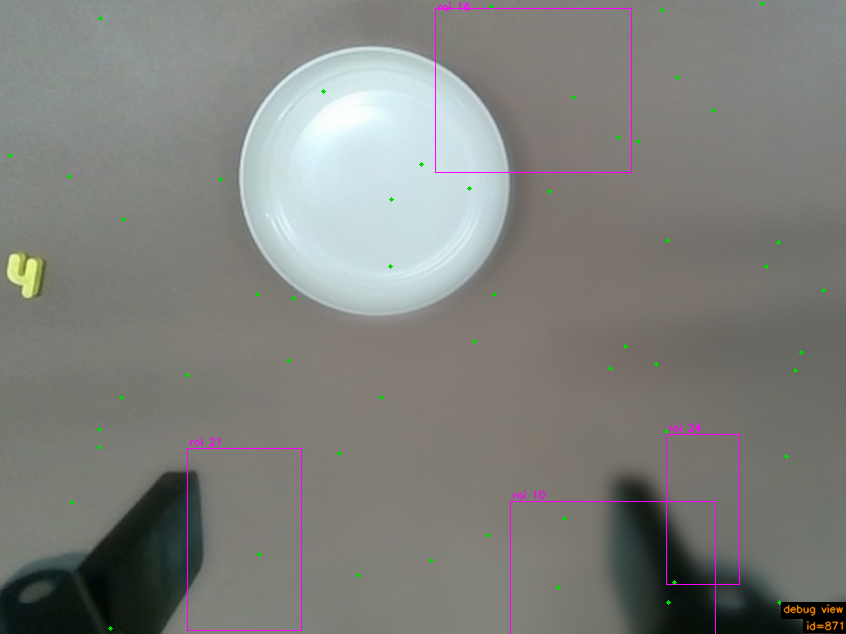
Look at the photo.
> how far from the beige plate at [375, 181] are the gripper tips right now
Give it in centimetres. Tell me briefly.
roughly 38.5 cm
